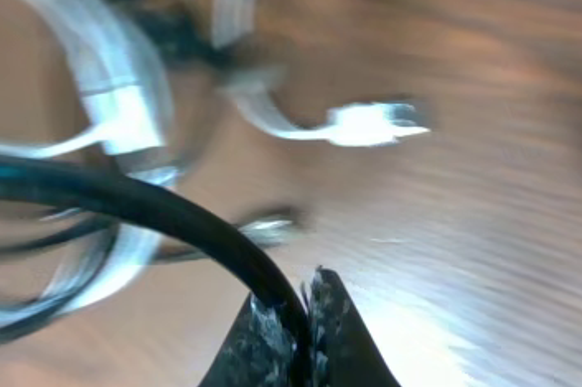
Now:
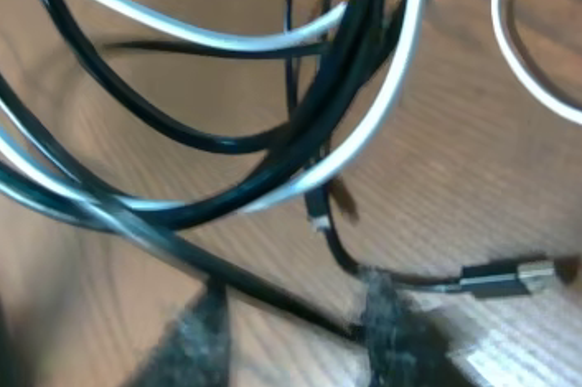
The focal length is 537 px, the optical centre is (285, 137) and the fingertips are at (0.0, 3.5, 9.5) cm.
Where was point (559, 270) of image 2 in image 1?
[286, 219]
